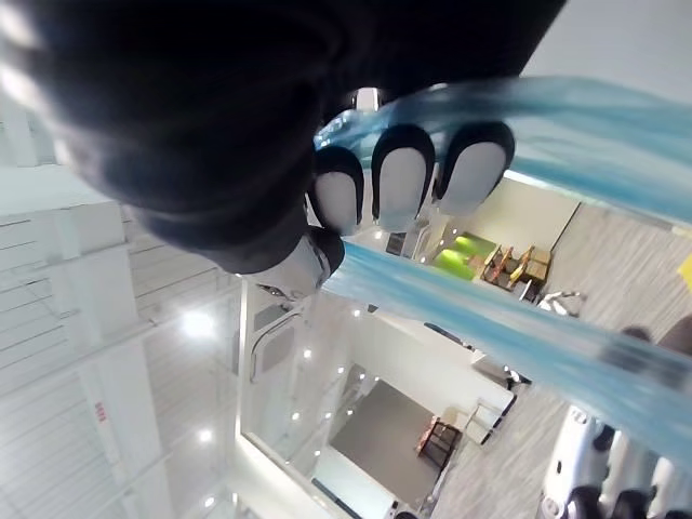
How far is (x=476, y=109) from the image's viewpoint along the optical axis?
0.257 feet

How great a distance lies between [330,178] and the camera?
86 millimetres

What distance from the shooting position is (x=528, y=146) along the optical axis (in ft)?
0.28

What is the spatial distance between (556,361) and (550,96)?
9.0 centimetres

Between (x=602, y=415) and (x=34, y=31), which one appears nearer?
(x=34, y=31)

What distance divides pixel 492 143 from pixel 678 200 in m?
0.04

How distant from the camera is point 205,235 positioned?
61 mm

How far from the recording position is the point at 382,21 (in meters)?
0.05

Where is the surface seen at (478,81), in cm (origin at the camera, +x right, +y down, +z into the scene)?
(3.2, -4.2, 7.3)

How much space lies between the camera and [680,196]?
0.07 m

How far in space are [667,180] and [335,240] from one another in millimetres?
81

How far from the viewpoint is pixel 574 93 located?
67 mm

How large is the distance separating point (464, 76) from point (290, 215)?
43mm

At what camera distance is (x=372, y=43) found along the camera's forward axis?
0.176ft

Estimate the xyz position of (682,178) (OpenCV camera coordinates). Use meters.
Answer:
(0.079, -0.021, 0.073)

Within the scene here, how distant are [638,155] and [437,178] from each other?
1.84 inches

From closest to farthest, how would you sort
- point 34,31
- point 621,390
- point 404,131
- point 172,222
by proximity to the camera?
point 34,31 < point 172,222 < point 404,131 < point 621,390

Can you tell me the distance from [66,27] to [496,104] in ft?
0.26

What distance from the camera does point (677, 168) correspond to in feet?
0.24

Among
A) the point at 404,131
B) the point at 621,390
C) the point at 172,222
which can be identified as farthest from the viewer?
the point at 621,390

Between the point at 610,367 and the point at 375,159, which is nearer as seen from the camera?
the point at 375,159

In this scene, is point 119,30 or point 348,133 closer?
point 119,30

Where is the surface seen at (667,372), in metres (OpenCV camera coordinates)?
(0.115, 0.035, 0.111)
